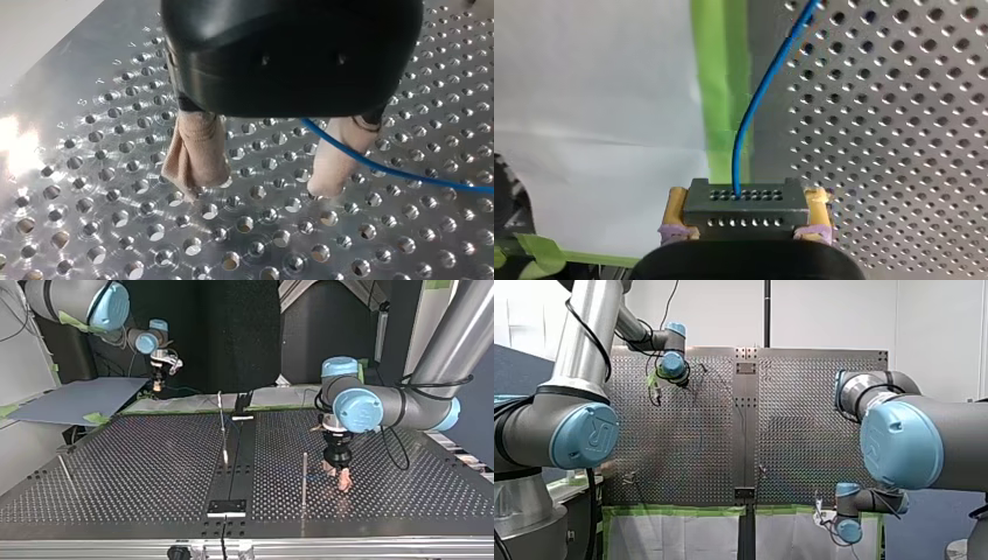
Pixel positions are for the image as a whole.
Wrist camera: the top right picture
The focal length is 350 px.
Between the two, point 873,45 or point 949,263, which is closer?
point 873,45

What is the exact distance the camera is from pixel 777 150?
1.053 feet

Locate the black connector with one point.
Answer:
(744, 196)

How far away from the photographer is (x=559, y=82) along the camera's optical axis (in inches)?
12.57

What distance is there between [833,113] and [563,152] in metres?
0.282

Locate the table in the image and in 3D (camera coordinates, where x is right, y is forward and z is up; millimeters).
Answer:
(902, 116), at (126, 278, 26)

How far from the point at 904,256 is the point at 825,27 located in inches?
10.33

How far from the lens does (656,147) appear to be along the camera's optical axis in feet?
1.127

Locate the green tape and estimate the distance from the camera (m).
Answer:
(719,88), 0.291 m

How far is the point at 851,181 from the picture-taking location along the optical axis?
32.4 cm

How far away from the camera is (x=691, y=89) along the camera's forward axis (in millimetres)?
296

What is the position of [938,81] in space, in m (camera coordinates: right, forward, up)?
(0.142, 0.256, 0.050)

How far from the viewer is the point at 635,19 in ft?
0.876

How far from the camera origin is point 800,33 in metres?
0.251

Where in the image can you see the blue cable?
[744, 126]

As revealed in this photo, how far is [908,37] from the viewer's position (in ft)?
0.793

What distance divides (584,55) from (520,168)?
0.193m

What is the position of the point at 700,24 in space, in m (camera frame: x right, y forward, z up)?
(-0.031, 0.261, 0.092)

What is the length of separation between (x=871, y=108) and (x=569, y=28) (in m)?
0.250

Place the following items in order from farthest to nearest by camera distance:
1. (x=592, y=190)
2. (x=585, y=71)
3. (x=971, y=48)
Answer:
(x=592, y=190) → (x=585, y=71) → (x=971, y=48)

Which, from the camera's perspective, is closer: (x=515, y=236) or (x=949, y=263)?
(x=949, y=263)
